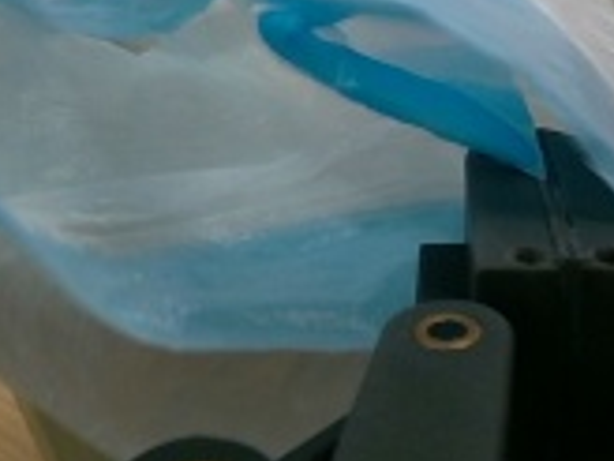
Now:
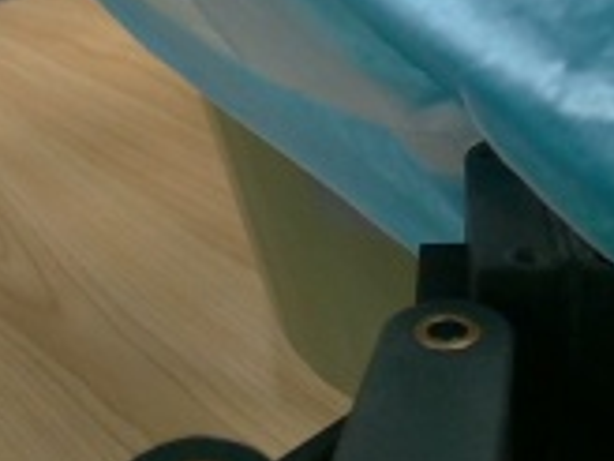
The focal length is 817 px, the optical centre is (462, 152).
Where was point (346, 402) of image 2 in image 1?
out of view
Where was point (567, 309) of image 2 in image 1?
on the gripper
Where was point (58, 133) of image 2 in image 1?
out of view
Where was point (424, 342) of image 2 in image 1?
on the gripper
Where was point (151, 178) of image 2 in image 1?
out of view
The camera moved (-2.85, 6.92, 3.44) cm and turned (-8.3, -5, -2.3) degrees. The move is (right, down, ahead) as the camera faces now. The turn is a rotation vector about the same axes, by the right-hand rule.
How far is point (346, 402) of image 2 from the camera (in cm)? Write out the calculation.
In image 1: out of view, so can't triangulate
Depth ~ 23.9 cm
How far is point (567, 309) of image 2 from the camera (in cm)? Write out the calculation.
In image 1: it moves with the camera, so can't triangulate
Depth ~ 7.8 cm
